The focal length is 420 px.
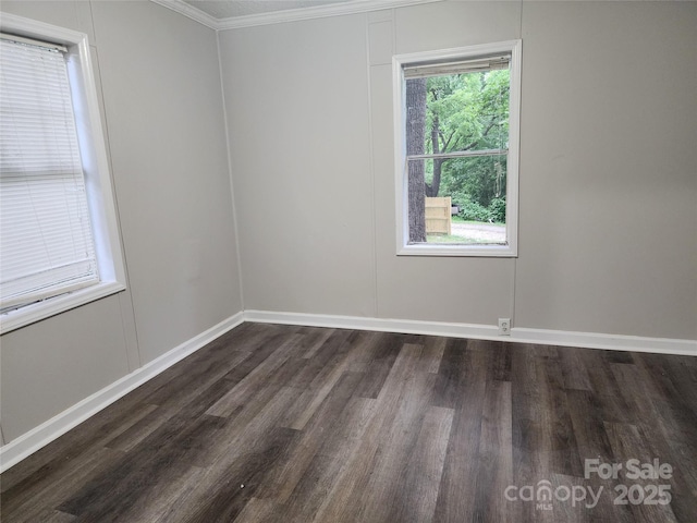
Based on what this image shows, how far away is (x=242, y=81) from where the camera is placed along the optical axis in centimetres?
376

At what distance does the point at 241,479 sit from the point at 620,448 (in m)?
1.88

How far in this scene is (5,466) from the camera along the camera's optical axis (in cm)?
218

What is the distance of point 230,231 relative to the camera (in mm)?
3992

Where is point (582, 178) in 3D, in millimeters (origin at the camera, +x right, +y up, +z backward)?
(1706, 608, -3104)

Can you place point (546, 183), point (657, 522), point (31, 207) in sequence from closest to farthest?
point (657, 522) < point (31, 207) < point (546, 183)

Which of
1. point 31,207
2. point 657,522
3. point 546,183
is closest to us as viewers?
point 657,522

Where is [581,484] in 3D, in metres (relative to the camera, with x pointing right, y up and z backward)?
(1.05, -1.00, -1.92)

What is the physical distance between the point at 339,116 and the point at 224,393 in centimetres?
236

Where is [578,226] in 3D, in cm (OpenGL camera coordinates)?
(172, 26, -317)

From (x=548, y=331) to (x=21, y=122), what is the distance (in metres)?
3.75

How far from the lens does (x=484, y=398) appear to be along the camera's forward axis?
2641mm

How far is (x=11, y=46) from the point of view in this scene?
2.24m

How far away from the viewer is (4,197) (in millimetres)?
2230

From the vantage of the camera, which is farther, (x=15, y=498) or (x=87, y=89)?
(x=87, y=89)

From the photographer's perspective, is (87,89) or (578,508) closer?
(578,508)

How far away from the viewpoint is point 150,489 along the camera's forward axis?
2.00 m

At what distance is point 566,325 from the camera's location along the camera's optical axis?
131 inches

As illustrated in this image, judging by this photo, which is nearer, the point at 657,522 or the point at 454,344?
the point at 657,522

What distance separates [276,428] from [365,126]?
2409 mm

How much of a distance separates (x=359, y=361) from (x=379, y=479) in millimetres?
1268

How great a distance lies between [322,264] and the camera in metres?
3.89

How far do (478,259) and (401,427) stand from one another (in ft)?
5.27
